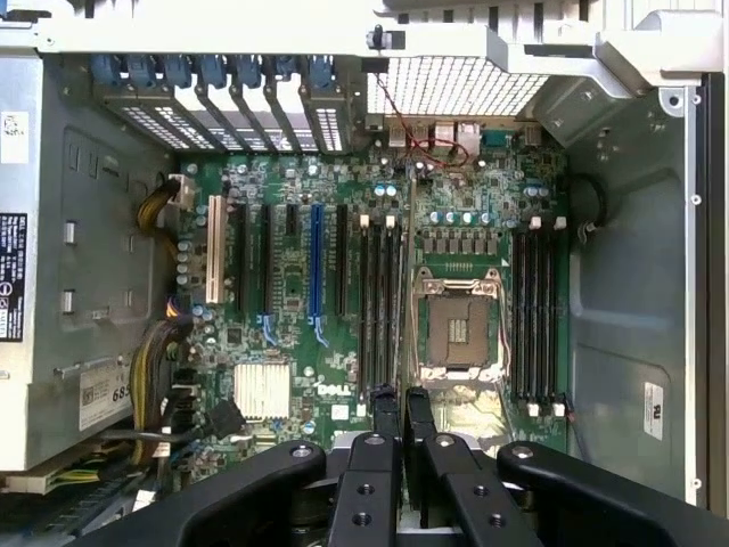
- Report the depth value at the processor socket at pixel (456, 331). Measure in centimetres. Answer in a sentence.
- From the viewpoint of this photo, the processor socket at pixel (456, 331) is 36.4 centimetres away.
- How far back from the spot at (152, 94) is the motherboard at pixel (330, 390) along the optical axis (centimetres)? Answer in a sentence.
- The distance from the camera to the motherboard at pixel (330, 390) exceeds that to the spot at (152, 94) by 10.3 centimetres.
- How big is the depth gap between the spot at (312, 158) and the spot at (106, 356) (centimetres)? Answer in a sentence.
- From the camera, the spot at (312, 158) is more distant than the spot at (106, 356) by 8.6 centimetres.
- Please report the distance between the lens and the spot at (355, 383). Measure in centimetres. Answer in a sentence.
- The scene depth at the spot at (355, 383) is 36.4 centimetres.
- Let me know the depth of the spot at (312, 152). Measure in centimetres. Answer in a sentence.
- The photo places the spot at (312, 152) at a depth of 36.7 centimetres.
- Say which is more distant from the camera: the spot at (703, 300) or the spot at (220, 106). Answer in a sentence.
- Of the spot at (703, 300) and the spot at (220, 106), the more distant from the viewpoint is the spot at (220, 106).
